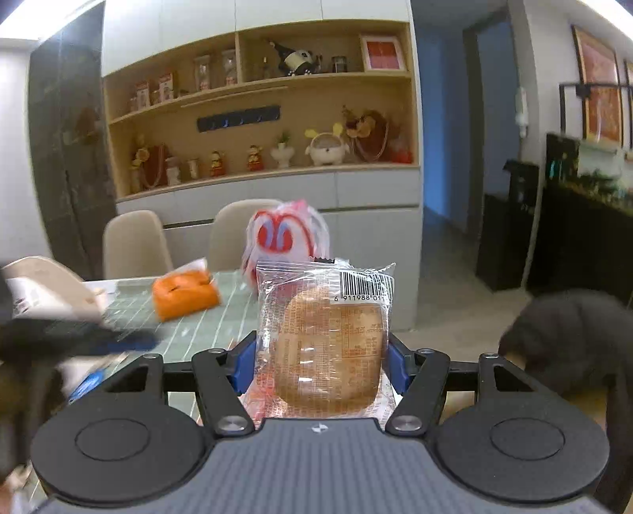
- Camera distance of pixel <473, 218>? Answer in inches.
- 114.0 in
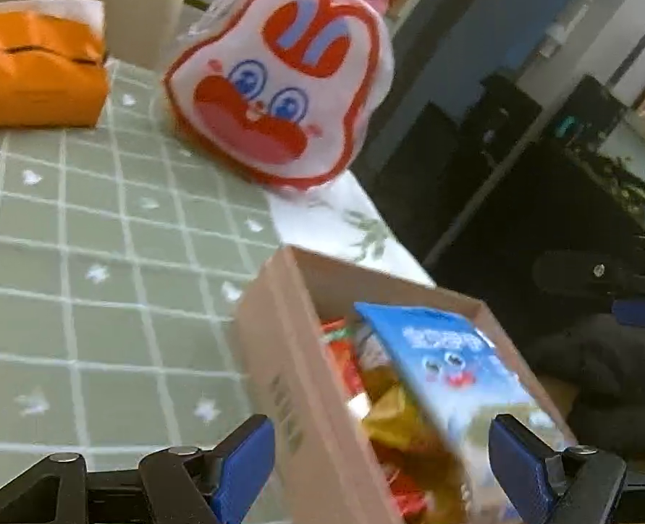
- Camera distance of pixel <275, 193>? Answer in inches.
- 21.5 in
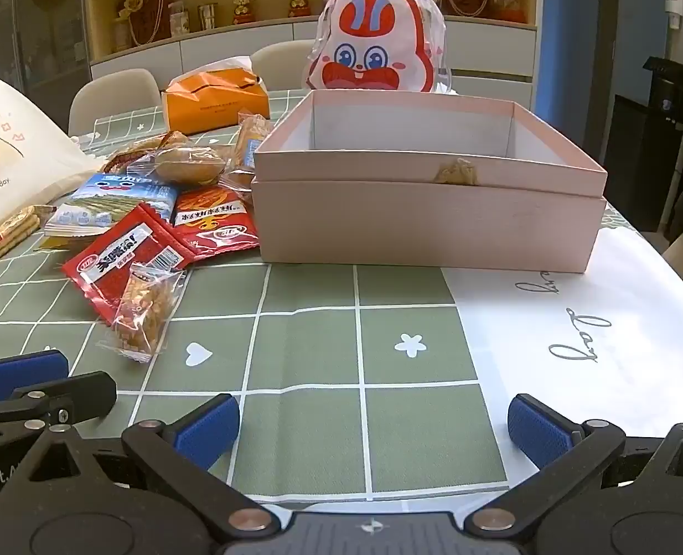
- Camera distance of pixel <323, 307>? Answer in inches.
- 8.2 in
